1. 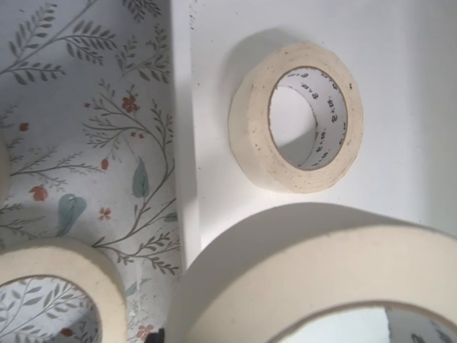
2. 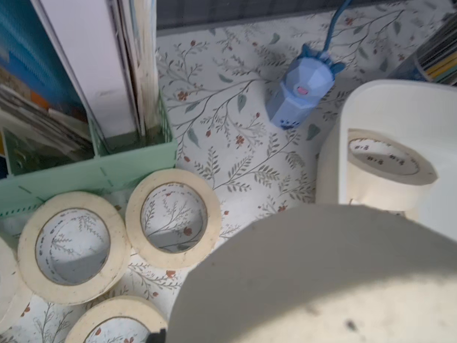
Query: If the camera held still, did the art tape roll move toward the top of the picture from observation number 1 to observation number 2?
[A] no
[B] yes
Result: [A]
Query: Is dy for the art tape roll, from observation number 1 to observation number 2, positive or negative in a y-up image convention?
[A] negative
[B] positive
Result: [A]
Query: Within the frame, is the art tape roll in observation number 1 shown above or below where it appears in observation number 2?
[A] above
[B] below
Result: [A]
